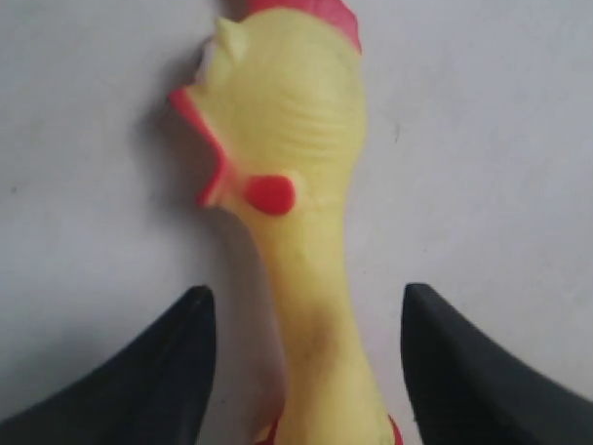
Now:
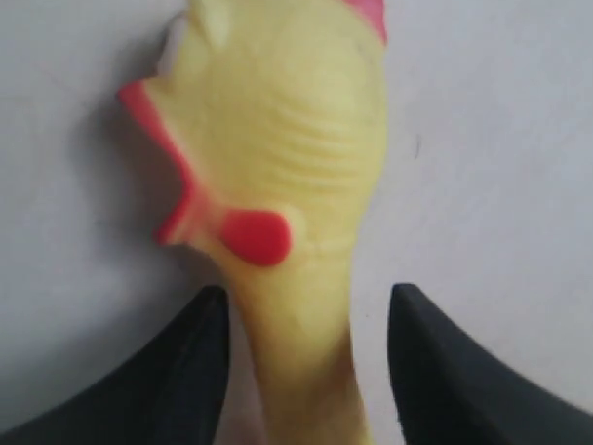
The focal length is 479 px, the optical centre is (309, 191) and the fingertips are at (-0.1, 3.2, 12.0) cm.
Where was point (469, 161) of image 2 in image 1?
[440, 145]
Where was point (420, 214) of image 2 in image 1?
[402, 188]
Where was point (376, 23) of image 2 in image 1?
[353, 39]
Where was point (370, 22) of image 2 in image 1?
[347, 38]
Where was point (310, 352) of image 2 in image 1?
[315, 283]
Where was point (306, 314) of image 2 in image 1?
[309, 253]
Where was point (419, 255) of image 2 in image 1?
[403, 222]
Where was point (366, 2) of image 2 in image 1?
[344, 23]
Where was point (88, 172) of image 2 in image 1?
[142, 158]
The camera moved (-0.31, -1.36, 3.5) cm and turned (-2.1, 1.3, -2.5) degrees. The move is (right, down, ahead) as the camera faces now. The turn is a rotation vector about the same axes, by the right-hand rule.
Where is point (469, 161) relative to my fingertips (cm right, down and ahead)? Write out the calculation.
Same point in image 1: (440, 145)
Lens distortion: small
Without the rotation = (440, 145) rotated by (2.1, -1.3, 2.5) degrees = (431, 133)
Parallax in x = 431 - 469 = -38 px
Pixels from centre = 431 - 309 = 122 px
Depth = (focal length * move right - pixels from centre * move ahead) / parallax = (479 * (-0.31) - 122 * 3.5) / (-38) = (-148.49 - 427) / (-38) = -575.49 / (-38) = 15.1 cm
Right of the camera = (x - centre x) * depth / focal length = (469 - 309) * 15.1 / 479 = 5.0 cm
Down from the camera = (y - centre y) * depth / focal length = (161 - 191) * 15.1 / 479 = -0.9 cm
From the fingertips = (right, down, depth) - fingertips = (5.0, -0.9, 15.1) - (-0.1, 3.2, 12.0) = (5.1, -4.1, 3.1) cm
If I closed now, would that point be between the fingertips? no
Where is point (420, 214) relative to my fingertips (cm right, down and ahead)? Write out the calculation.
Same point in image 1: (402, 188)
Lens distortion: small
Without the rotation = (402, 188) rotated by (2.1, -1.3, 2.5) degrees = (391, 174)
Parallax in y = 174 - 214 = -40 px
Pixels from centre = 174 - 191 = -17 px
Depth = (focal length * move down - pixels from centre * move ahead) / parallax = (479 * (-1.36) - (-17) * 3.5) / (-40) = (-651.44 - (-59.5)) / (-40) = -591.94 / (-40) = 14.8 cm
Right of the camera = (x - centre x) * depth / focal length = (420 - 309) * 14.8 / 479 = 3.4 cm
Down from the camera = (y - centre y) * depth / focal length = (214 - 191) * 14.8 / 479 = 0.7 cm
From the fingertips = (right, down, depth) - fingertips = (3.4, 0.7, 14.8) - (-0.1, 3.2, 12.0) = (3.5, -2.5, 2.8) cm
If I closed now, would that point be between the fingertips? no
